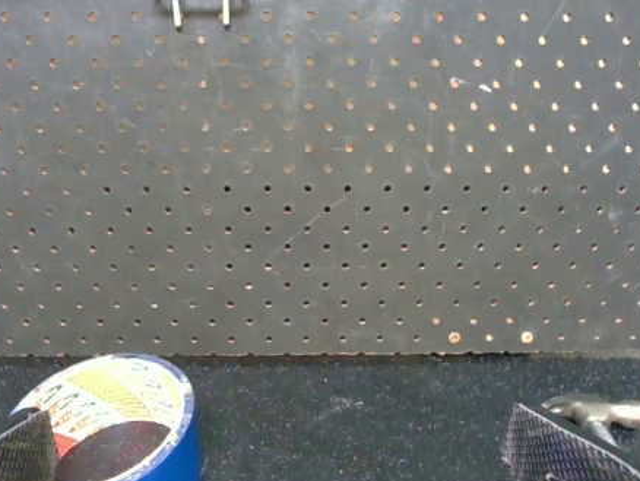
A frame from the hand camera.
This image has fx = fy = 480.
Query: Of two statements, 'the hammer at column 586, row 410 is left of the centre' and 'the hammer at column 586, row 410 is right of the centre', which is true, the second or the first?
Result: The second
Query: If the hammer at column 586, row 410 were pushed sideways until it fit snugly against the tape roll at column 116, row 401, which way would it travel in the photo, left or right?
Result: Left
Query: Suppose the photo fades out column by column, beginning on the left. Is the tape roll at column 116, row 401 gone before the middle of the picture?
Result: Yes
